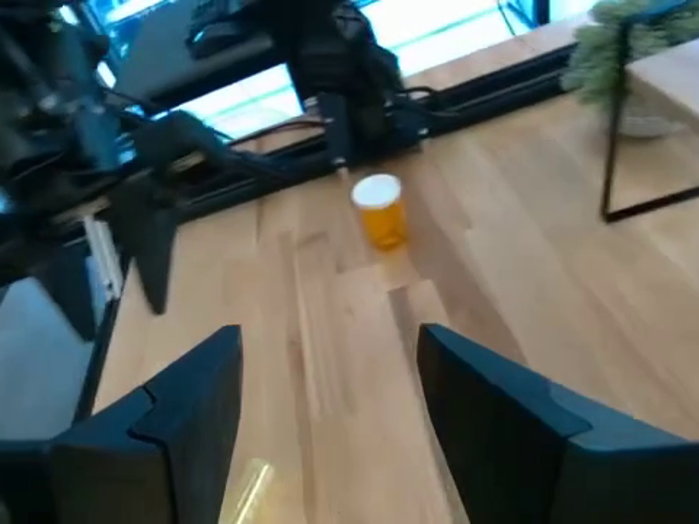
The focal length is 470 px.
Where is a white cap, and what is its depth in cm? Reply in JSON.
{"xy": [376, 191], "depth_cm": 45.3}
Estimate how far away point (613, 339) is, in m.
0.344
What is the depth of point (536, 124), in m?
0.539
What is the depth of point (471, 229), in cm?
46.6
